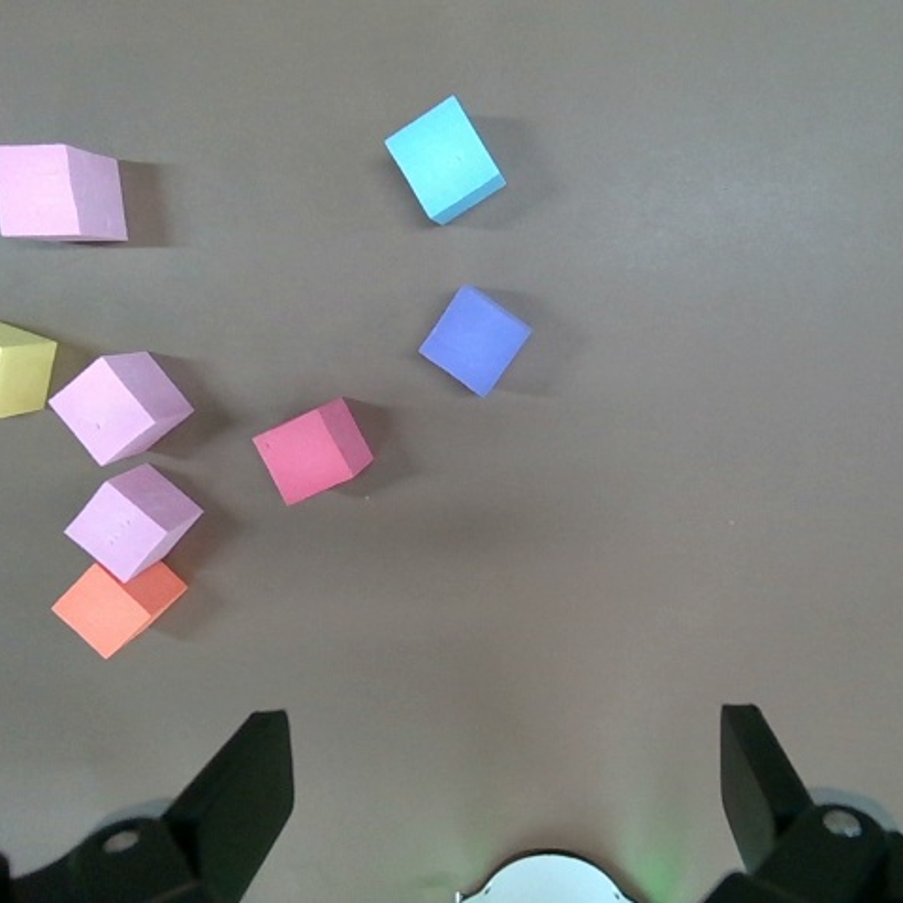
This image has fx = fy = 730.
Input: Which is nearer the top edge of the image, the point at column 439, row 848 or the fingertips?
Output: the fingertips
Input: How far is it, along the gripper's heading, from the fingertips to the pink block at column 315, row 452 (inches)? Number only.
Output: 15.7
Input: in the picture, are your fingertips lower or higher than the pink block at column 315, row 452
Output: lower
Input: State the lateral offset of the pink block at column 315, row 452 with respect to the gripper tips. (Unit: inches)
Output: left: 6.7
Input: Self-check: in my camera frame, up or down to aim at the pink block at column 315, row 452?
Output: up
